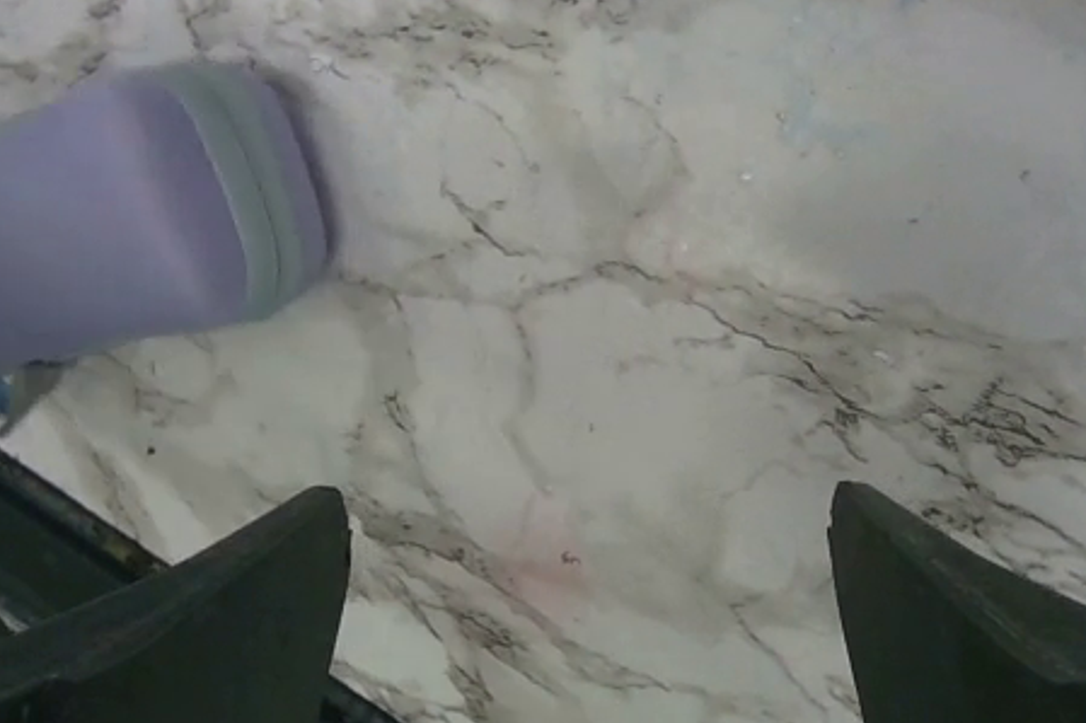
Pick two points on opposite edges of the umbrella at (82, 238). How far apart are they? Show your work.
Real size ≈ 6.6 cm
Edges: (52, 102), (106, 348)
Size in the image = √((106 − 52)² + (348 − 102)²) = 252 px
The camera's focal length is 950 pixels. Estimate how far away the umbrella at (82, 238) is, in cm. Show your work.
Depth = focal length × real size / size in the image = 950 × 6.6 / 252 = 24.9 cm
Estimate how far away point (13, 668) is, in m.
0.08
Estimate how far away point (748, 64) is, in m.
0.21
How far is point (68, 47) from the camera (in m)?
0.30
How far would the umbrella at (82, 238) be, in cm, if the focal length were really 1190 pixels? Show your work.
Depth = focal length × real size / size in the image = 1190 × 6.6 / 252 = 31.2 cm
